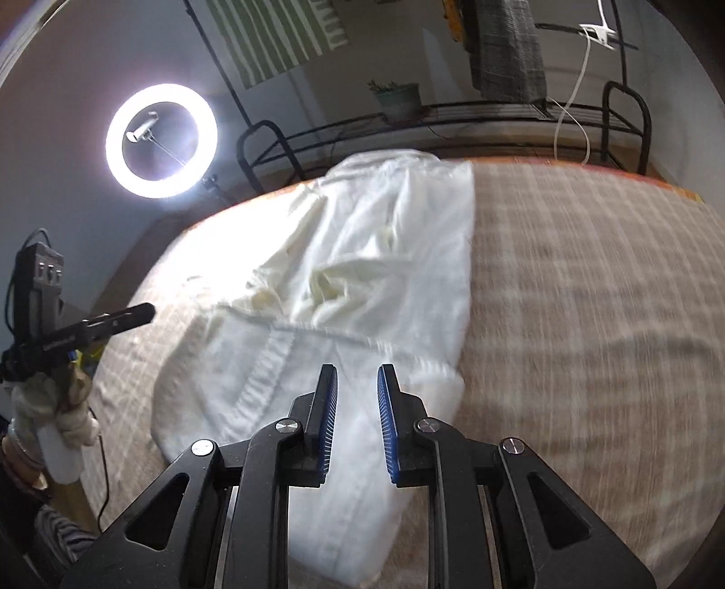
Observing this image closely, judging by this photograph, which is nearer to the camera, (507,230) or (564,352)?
(564,352)

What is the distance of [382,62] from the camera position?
0.847 metres

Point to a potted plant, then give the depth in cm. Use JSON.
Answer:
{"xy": [399, 100], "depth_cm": 68.6}

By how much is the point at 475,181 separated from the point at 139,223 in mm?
2583

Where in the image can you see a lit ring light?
(161,141)

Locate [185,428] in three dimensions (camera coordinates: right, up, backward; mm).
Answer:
(-163, -121, -209)

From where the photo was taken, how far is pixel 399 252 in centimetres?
24.7

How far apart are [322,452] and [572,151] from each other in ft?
4.246

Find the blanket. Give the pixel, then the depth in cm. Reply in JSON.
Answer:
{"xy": [589, 317], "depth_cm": 15.2}

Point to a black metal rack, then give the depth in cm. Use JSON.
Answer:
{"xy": [453, 113], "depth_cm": 72.1}

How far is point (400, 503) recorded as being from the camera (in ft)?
0.407

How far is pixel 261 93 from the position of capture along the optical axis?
107.0 cm

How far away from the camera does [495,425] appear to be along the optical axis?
5.63 inches

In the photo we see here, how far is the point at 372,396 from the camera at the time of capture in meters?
0.175

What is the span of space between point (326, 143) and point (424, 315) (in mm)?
908

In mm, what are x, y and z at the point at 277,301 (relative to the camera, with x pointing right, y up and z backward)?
(-76, 0, -263)

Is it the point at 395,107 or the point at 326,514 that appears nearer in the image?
the point at 326,514

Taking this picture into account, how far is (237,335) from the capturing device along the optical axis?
0.255m

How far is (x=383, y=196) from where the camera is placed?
1.021ft

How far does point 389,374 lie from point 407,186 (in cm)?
26.1

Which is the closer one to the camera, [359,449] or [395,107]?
[359,449]
